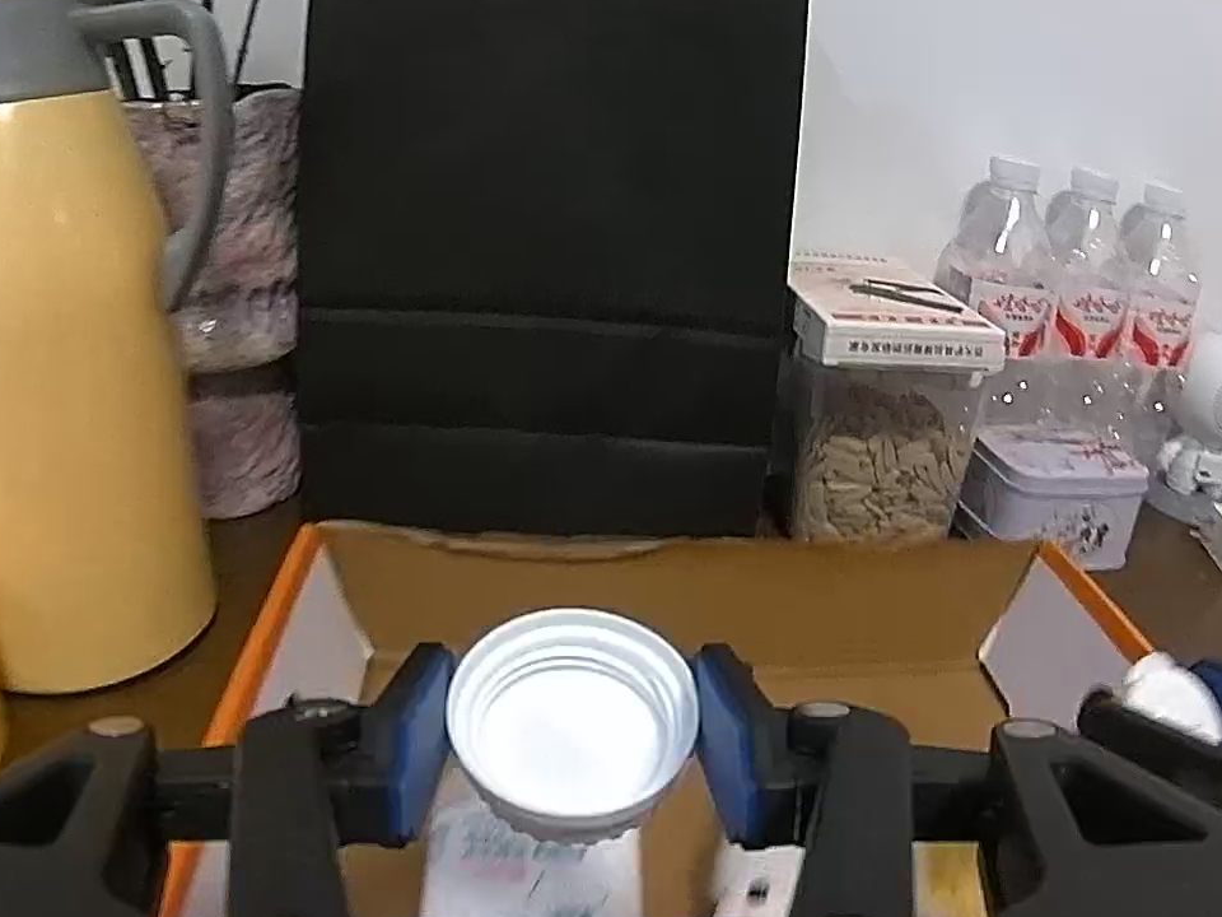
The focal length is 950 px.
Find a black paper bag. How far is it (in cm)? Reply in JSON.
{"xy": [547, 240], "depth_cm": 47.7}
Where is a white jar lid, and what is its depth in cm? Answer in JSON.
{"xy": [569, 724], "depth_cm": 13.7}
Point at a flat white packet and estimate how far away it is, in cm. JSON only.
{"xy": [535, 864], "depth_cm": 25.8}
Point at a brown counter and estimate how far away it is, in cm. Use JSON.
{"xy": [1209, 609], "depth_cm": 47.8}
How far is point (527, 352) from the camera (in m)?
0.497
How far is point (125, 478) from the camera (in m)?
0.369
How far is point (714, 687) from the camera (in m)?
0.129
